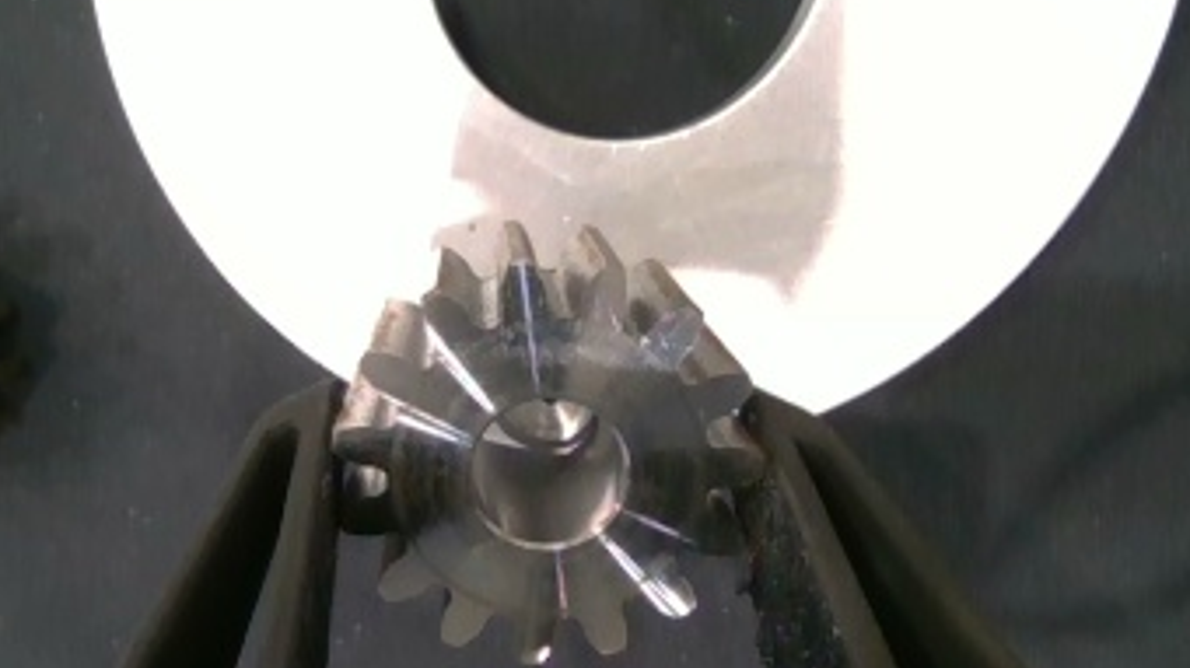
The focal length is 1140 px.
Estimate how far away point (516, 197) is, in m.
0.15
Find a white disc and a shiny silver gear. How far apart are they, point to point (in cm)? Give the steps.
White disc: pixel (848, 204), depth ≈ 15.0 cm
Shiny silver gear: pixel (537, 428), depth ≈ 11.1 cm
Offset in the image plane ≈ 5.4 cm
Depth offset = 15.0 − 11.1 = 3.9 cm
Straight-line distance = √(offset in the image plane² + depth offset²) = √(5.4² + 3.9²) = 6.7 cm
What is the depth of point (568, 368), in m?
0.11
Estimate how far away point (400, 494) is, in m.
0.11
